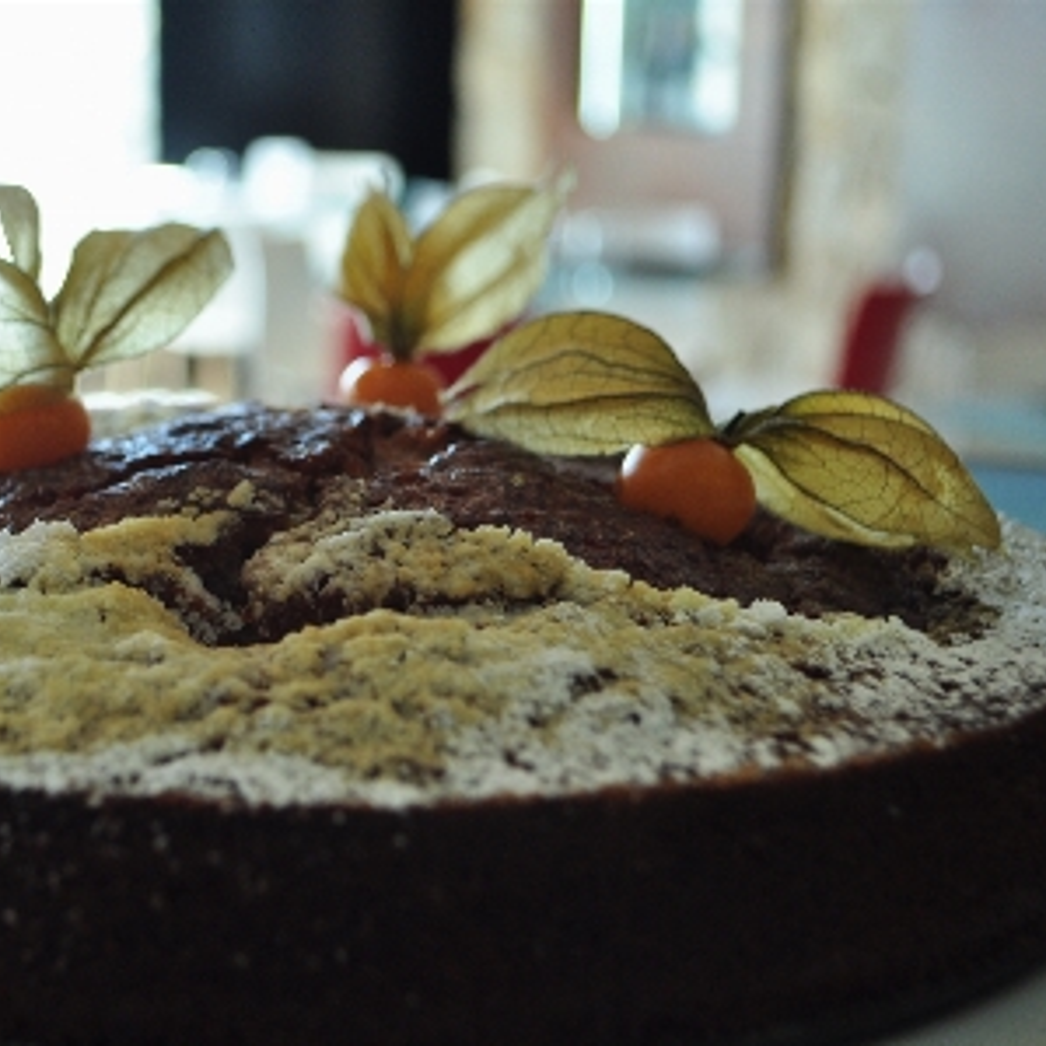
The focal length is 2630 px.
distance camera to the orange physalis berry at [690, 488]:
14 inches
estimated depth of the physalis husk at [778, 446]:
14 inches
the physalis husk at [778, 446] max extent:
3 inches
